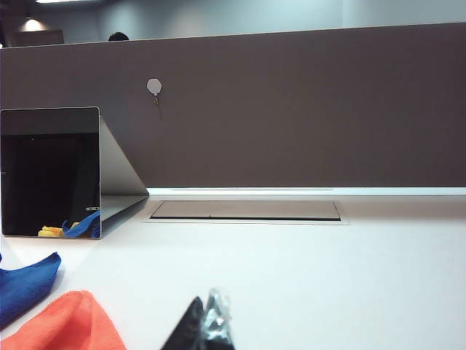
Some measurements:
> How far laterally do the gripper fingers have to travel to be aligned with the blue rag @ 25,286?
left by 0.265 m
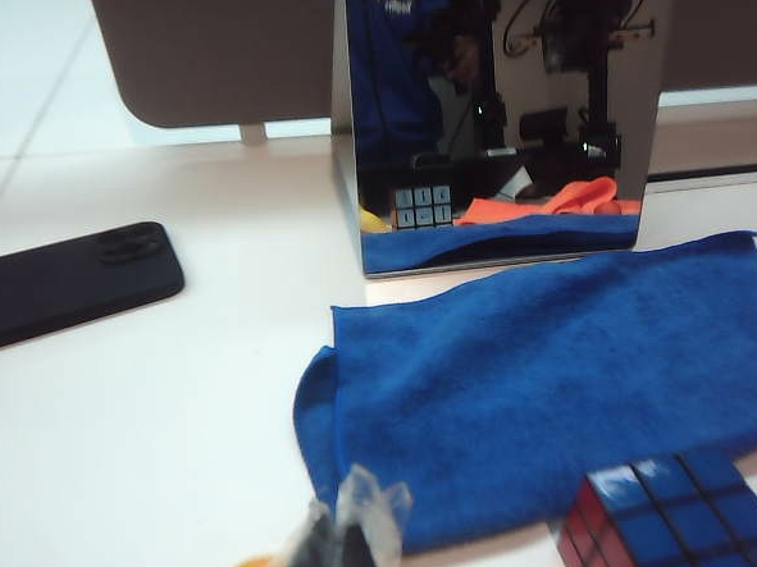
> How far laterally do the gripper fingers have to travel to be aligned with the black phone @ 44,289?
left by 0.210 m
